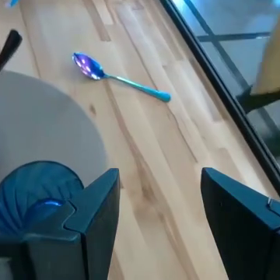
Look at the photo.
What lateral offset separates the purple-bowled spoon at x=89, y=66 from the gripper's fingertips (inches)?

Centering the tool tip on the purple-bowled spoon at x=89, y=66 calls for a sideways translation of 4.4 in to the left.

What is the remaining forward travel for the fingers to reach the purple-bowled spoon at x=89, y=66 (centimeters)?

Looking down the gripper's axis, the fingertips are behind the purple-bowled spoon at x=89, y=66 by 39.4 cm.

